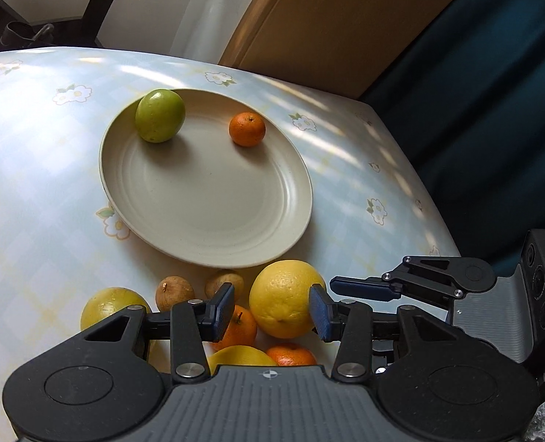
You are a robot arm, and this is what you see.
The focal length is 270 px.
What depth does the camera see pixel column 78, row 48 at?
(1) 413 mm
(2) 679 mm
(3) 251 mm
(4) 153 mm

(3) 251 mm

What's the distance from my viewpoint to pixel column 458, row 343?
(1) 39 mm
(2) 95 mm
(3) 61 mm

(3) 61 mm

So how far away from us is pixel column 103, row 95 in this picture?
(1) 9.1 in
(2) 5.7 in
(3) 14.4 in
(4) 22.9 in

(1) 9.1 in

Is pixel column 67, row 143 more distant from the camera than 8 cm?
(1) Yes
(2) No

(1) Yes

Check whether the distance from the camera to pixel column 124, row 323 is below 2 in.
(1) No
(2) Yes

(1) No

